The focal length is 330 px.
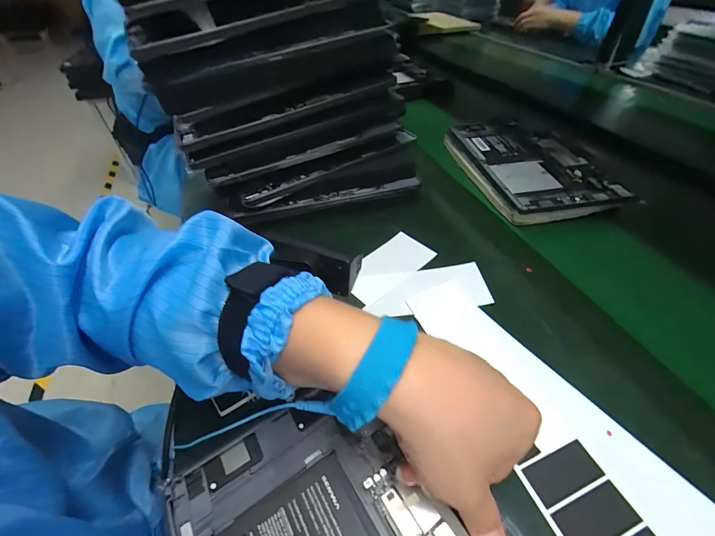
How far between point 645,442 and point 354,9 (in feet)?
1.48

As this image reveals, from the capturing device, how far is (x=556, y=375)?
0.885 feet

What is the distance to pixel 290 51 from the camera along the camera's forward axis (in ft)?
1.05

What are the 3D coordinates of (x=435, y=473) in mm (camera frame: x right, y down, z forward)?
(37, 98, 156)

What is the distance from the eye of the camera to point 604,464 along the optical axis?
0.742ft

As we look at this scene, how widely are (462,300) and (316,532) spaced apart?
0.743ft

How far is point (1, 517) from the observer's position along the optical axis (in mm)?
173

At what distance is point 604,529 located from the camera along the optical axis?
0.667 ft

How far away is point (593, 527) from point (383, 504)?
0.436ft

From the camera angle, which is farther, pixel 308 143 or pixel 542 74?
pixel 542 74

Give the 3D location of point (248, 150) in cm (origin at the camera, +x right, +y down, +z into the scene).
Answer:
(-12.4, -13.4, 37.2)

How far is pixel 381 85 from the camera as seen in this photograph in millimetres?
386

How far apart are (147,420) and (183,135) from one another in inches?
13.06

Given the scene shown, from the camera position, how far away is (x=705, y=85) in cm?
72.5

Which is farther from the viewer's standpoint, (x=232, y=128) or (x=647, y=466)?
(x=232, y=128)

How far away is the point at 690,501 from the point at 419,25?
1.43 m

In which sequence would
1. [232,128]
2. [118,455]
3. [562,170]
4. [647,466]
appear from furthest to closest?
[562,170], [232,128], [118,455], [647,466]

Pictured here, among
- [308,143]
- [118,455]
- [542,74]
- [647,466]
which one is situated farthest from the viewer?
[542,74]

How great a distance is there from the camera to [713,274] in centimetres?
41.1

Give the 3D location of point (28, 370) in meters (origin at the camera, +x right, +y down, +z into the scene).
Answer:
(-0.211, 0.065, 0.210)

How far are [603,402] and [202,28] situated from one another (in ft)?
1.50

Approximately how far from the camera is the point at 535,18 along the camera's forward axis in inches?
45.98

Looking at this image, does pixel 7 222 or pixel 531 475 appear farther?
pixel 531 475
